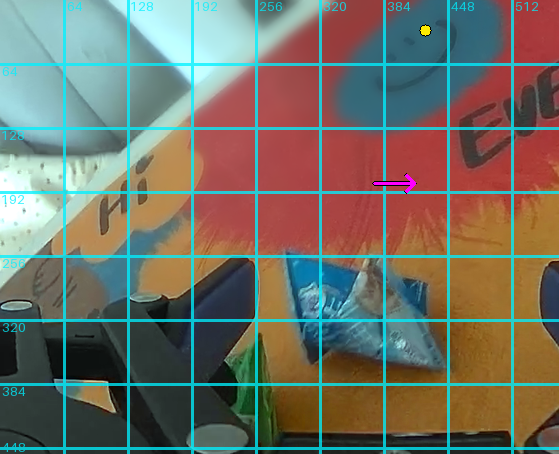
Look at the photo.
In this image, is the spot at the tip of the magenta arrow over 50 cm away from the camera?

No.

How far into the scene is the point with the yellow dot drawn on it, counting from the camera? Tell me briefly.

Close to 27.9 cm.

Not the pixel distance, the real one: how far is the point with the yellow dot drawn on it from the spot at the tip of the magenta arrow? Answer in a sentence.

The distance is about 9.4 cm.

